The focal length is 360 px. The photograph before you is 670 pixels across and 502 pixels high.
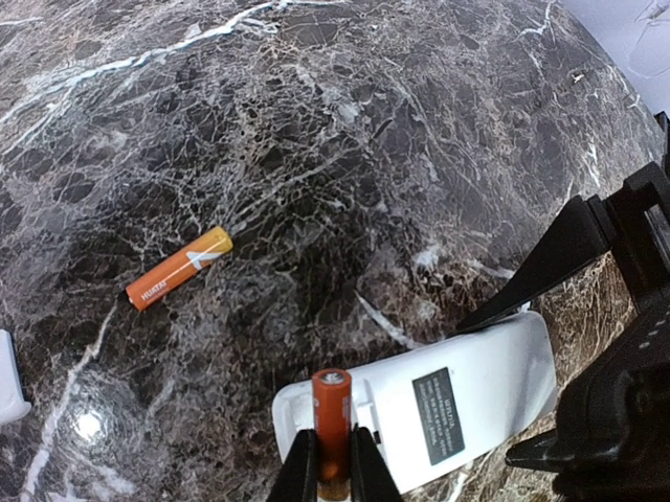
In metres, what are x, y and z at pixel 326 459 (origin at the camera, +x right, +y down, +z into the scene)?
(0.000, 0.055, 0.085)

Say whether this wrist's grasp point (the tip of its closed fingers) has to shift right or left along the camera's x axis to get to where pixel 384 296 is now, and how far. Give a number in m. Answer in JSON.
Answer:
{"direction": "right", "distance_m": 0.022}

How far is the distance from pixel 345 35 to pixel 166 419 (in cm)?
21.4

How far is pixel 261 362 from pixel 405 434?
61 mm

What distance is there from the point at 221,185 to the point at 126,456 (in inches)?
4.54

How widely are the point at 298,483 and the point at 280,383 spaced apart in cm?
6.6

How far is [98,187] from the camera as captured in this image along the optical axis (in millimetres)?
128

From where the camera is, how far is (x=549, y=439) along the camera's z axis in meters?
0.121

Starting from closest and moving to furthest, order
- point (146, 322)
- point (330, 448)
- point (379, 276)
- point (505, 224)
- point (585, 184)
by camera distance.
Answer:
point (330, 448)
point (146, 322)
point (379, 276)
point (505, 224)
point (585, 184)

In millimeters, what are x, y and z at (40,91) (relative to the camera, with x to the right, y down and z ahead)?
(-144, -81, 128)

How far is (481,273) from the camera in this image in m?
0.166

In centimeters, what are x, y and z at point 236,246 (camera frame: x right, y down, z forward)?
(-3.5, -0.2, 13.8)

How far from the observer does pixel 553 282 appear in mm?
106

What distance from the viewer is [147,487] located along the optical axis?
4.12 inches

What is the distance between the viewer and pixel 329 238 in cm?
14.9

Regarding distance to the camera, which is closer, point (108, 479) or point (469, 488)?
point (108, 479)

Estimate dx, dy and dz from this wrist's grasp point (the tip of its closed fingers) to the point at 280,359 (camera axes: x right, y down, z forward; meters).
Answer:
(-0.020, -0.013, 0.039)

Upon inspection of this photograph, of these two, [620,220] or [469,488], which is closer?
[620,220]

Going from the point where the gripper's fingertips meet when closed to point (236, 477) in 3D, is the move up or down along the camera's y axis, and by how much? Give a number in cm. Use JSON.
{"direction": "down", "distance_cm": 3.1}

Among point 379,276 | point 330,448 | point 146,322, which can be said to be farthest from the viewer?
point 379,276

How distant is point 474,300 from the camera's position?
0.161 metres

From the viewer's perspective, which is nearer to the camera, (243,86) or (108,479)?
(108,479)

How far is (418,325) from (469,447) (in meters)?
0.057

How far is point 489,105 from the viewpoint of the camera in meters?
0.202

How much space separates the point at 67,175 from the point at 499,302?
0.611ft

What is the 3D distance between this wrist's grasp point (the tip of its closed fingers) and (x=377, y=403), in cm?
3.2

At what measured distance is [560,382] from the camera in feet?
0.543
